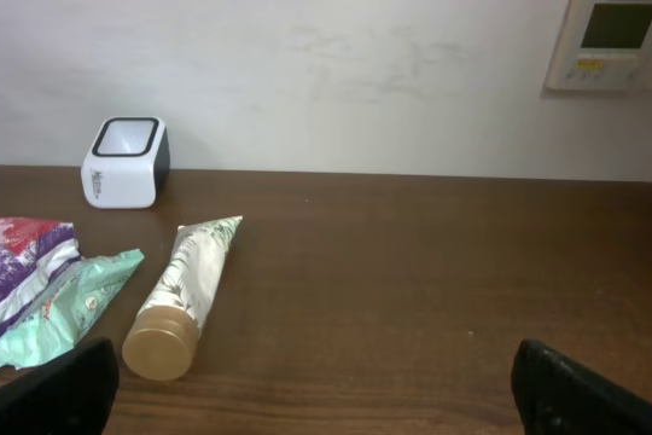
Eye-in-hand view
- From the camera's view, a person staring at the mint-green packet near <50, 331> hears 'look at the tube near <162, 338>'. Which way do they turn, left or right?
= right
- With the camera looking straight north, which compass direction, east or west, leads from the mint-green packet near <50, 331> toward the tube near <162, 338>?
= east
